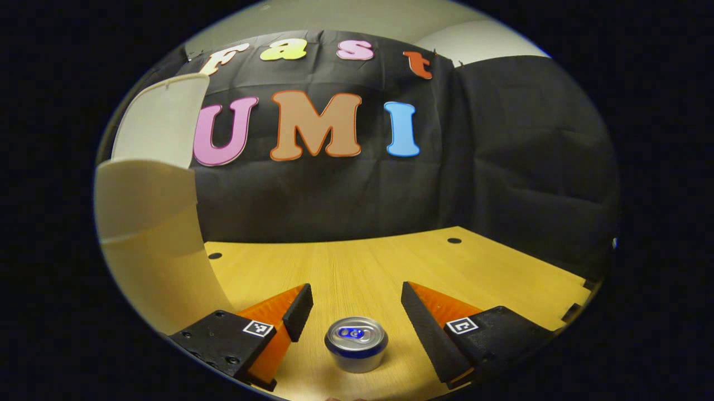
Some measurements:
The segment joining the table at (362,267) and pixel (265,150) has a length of 21.0 inches.
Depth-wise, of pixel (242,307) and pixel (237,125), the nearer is pixel (242,307).
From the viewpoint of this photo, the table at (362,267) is 17.6 inches away.
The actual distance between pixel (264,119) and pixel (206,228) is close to 21.2 inches.
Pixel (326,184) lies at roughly 24.7 inches from the camera.
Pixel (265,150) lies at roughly 20.9 inches from the camera.
